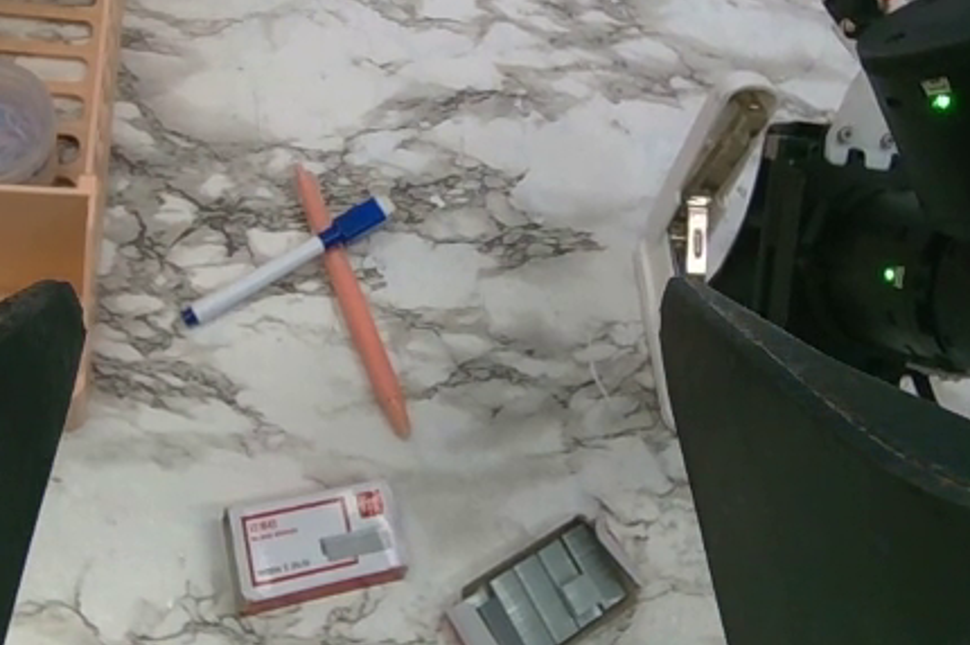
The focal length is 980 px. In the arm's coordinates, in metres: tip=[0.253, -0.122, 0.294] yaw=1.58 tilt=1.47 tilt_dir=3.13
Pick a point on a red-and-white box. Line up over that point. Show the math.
Red-and-white box: at (316, 544)
Going straight down, the gripper lands at: (199, 624)
Offset right in the picture ~ 0.040 m
Offset up in the picture ~ 0.029 m
Picture right, in the arm's axes = (cos(yaw), sin(yaw)) = (cos(1.58), sin(1.58)) = (-0.009, 1.000)
Picture up, in the arm's axes = (-sin(yaw), cos(yaw)) = (-1.000, -0.009)
Move = offset right * picture right + offset up * picture up = 0.040 * (-0.009, 1.000) + 0.029 * (-1.000, -0.009) = (-0.029, 0.040) m
New position = tip + move = (0.253, -0.122) + (-0.029, 0.040) = (0.224, -0.082) m
Distance to move = sqrt((-0.029)**2 + 0.040**2) = 0.049 m
Lined up already (within 0.02 m)? 0.049 >= 0.02, so no
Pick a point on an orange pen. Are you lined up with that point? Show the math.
Orange pen: at (355, 312)
Going straight down, the gripper lands at: (199, 624)
Offset right in the picture ~ 0.054 m
Offset up in the picture ~ 0.134 m
Picture right, in the arm's axes = (cos(yaw), sin(yaw)) = (cos(1.58), sin(1.58)) = (-0.009, 1.000)
Picture up, in the arm's axes = (-sin(yaw), cos(yaw)) = (-1.000, -0.009)
Move = offset right * picture right + offset up * picture up = 0.054 * (-0.009, 1.000) + 0.134 * (-1.000, -0.009) = (-0.134, 0.053) m
New position = tip + move = (0.253, -0.122) + (-0.134, 0.053) = (0.119, -0.069) m
Distance to move = sqrt((-0.134)**2 + 0.053**2) = 0.144 m
Lined up (within 0.02 m)? 0.144 >= 0.02, so no
